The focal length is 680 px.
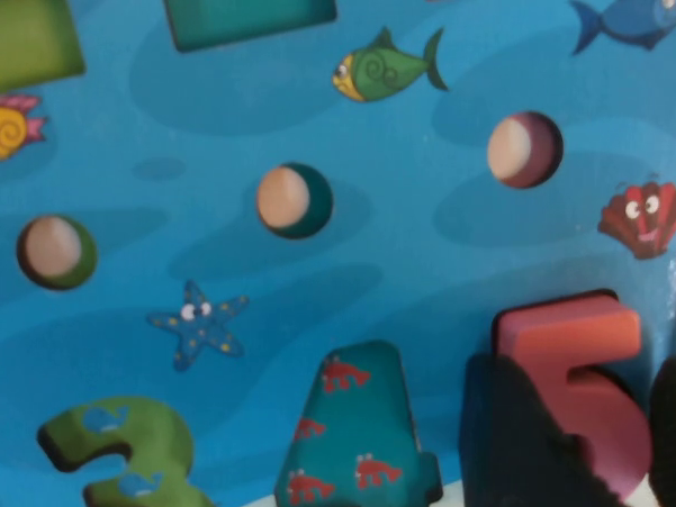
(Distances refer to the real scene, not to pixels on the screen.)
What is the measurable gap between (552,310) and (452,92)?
41 millimetres

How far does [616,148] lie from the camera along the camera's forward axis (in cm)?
11.9

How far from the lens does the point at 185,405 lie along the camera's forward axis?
121 mm

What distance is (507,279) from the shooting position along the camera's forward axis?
122 millimetres

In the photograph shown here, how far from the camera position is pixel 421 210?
119 millimetres

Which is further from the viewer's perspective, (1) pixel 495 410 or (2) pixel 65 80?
(2) pixel 65 80

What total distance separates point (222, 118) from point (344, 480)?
7.0 cm

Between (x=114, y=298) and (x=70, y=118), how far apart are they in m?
0.030

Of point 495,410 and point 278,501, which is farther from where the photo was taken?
point 278,501

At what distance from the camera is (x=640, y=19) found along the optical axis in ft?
0.379

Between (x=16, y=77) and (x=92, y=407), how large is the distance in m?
0.057

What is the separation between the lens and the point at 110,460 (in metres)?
0.123

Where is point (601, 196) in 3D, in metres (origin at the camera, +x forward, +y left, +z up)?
(0.120, -0.046, 0.010)

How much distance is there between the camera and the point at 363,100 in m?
0.114

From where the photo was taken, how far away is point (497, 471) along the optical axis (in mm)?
71

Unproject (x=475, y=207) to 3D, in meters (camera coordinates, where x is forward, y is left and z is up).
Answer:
(0.119, -0.024, 0.008)

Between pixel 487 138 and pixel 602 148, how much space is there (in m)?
0.020

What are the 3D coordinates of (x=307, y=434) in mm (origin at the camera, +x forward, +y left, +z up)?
(126, 6, -34)

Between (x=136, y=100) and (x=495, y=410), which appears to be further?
(x=136, y=100)

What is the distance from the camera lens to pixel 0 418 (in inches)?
4.67

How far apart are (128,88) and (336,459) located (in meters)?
0.075
